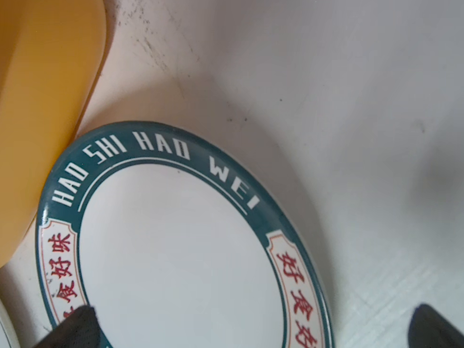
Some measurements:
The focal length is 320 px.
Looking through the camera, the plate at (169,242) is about 17.4 cm away.
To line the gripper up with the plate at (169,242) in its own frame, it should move 4.5 cm left and 3.8 cm down.
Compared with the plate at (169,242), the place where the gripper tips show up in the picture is lower.
